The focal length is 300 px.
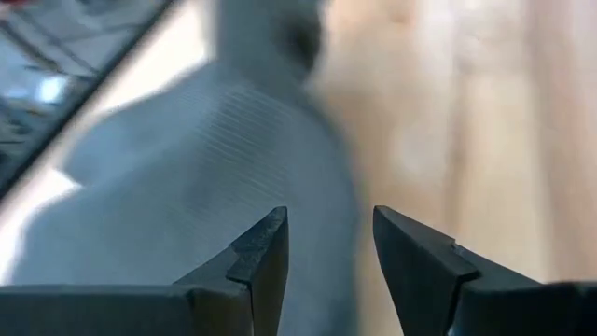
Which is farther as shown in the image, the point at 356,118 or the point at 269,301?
the point at 356,118

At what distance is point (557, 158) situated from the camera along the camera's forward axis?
0.613 feet

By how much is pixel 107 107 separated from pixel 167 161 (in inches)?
13.31

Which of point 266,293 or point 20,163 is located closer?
point 266,293

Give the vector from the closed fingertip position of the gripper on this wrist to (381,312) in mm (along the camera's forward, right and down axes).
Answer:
(61, 35, 61)

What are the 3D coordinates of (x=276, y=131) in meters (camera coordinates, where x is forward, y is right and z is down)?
(0.175, -0.014, -0.023)

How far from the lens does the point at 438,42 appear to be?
28.0 centimetres

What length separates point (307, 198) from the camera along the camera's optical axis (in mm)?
167

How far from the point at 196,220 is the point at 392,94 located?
7.59 inches

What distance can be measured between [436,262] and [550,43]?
0.268 meters

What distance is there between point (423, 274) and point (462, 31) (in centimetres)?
28.5

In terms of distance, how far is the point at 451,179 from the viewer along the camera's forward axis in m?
0.202

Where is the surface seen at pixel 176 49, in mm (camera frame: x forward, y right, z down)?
(472, -195, -193)

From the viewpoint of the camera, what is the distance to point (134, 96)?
42.6cm

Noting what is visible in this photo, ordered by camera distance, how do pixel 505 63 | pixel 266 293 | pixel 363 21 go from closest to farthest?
pixel 266 293
pixel 505 63
pixel 363 21

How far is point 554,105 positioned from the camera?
20.7cm

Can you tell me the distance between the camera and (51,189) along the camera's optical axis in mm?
357

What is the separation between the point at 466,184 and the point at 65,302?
212mm

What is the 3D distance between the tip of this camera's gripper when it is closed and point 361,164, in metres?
0.131

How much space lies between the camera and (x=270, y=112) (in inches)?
6.95

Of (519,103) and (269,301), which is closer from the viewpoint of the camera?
(269,301)

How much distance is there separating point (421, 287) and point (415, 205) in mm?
137

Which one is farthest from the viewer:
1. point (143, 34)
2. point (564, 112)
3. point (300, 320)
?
point (143, 34)

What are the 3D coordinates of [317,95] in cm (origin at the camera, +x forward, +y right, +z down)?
(29.6, 1.6, -7.4)

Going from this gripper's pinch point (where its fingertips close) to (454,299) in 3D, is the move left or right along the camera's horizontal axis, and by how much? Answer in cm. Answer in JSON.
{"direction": "right", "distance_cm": 2.0}

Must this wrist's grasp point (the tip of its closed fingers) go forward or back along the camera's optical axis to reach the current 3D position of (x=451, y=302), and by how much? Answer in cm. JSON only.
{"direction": "back", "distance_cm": 4.9}

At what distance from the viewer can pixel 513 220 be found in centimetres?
17.5
